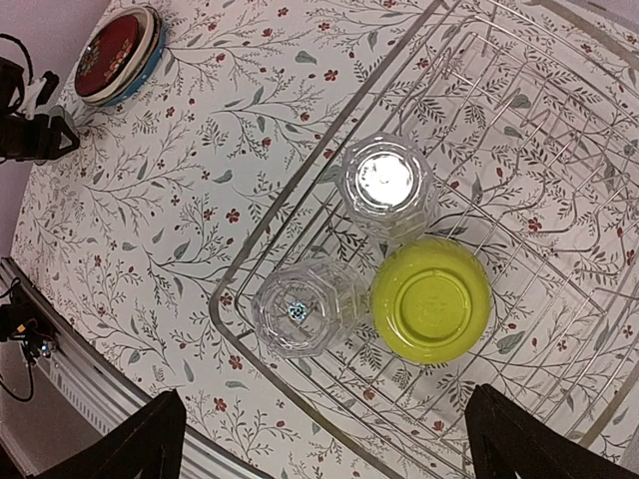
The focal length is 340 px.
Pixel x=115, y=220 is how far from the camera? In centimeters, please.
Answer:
The depth is 44cm.
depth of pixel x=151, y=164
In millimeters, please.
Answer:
Approximately 429mm.
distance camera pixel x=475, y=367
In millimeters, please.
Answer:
Roughly 295mm from the viewpoint.
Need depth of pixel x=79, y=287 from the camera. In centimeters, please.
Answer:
Somewhere near 45cm.
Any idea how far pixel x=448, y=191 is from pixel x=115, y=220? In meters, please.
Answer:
Looks like 0.45m.
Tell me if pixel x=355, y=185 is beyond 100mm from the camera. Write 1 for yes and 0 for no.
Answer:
1
